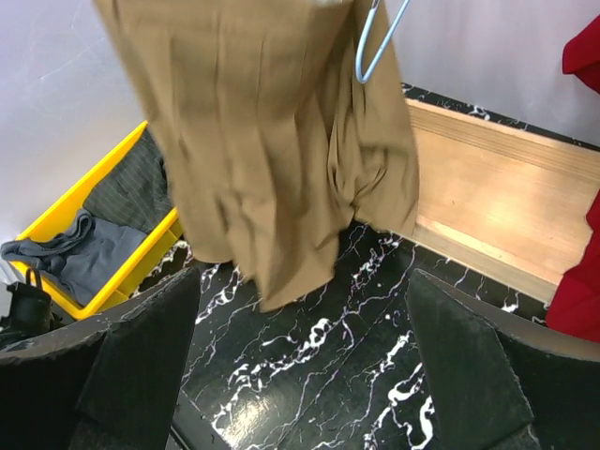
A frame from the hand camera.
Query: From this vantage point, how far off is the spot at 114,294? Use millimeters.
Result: 567 millimeters
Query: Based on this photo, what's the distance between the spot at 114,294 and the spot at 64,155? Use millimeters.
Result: 342 millimeters
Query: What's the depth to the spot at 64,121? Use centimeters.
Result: 68.9 centimeters
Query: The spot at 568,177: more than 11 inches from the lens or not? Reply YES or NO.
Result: YES
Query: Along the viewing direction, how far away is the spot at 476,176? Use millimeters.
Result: 598 millimeters
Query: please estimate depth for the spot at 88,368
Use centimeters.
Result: 7.4 centimeters
